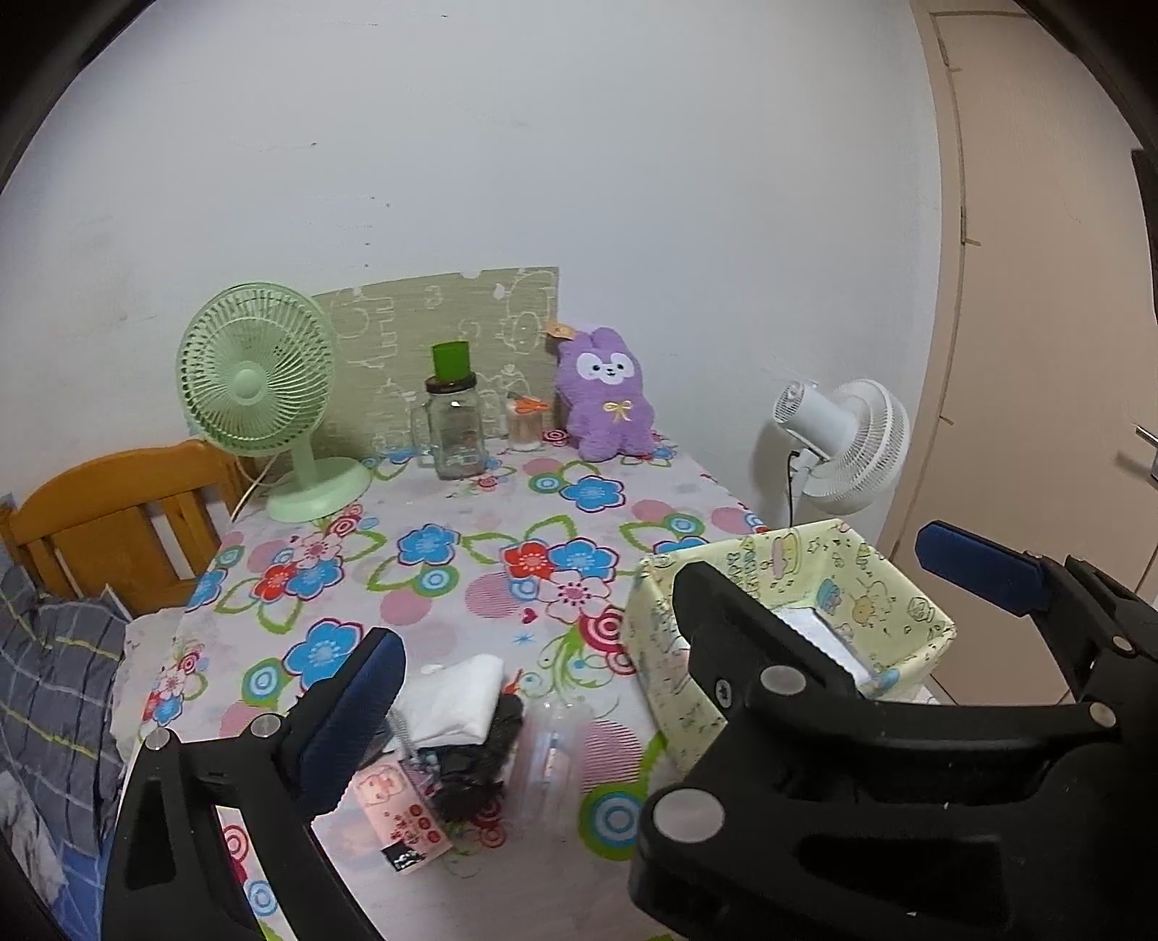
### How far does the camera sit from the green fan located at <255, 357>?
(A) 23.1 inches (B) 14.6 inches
(B) 14.6 inches

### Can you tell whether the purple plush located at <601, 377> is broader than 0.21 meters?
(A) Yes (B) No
(B) No

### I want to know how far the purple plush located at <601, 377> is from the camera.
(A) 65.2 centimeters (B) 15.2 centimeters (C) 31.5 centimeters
(A) 65.2 centimeters

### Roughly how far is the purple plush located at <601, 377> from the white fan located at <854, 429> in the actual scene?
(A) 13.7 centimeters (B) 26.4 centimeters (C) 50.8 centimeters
(C) 50.8 centimeters

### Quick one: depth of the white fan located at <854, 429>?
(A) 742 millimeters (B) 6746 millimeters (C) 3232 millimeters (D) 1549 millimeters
(A) 742 millimeters

